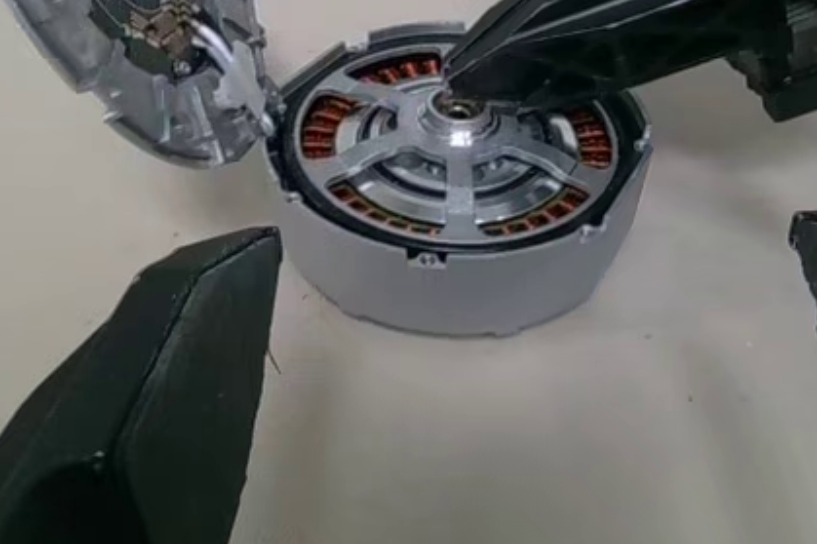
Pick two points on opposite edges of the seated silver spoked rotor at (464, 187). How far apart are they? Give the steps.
True span ≈ 8.0 cm
Edges: (276, 131), (624, 235)
Apparent span = √((624 - 276)² + (235 - 131)²) = 363 px
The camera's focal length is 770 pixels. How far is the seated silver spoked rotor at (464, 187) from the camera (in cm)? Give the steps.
Distance = focal length · true span / apparent span = 770 · 8.0 / 363 = 17.0 cm
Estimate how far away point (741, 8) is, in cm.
15.6
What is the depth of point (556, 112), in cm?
17.8
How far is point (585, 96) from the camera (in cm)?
17.1
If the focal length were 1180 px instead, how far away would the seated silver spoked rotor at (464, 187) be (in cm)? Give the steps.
Distance = focal length · true span / apparent span = 1180 · 8.0 / 363 = 26.0 cm
